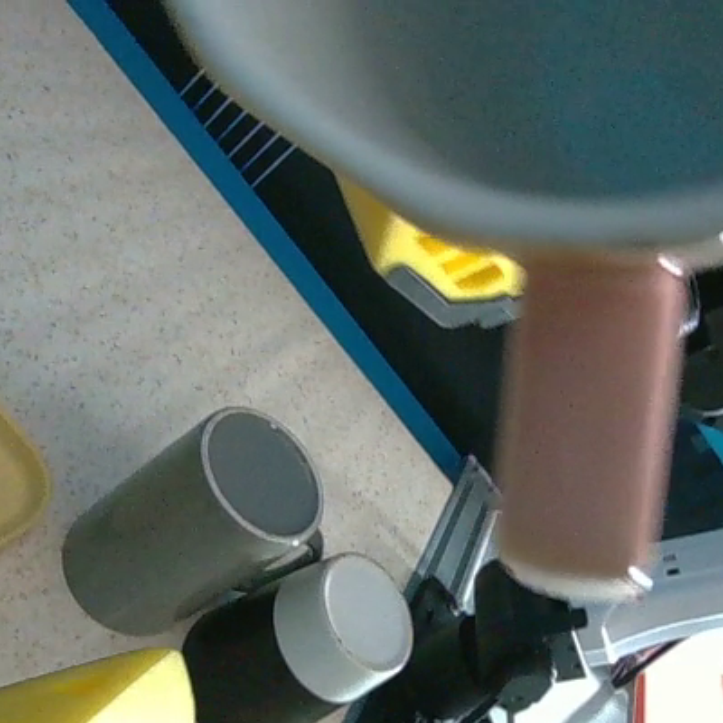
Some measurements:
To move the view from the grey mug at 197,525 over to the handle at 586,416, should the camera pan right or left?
right

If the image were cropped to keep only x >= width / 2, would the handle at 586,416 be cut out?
no

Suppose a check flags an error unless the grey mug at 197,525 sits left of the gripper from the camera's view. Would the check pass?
yes

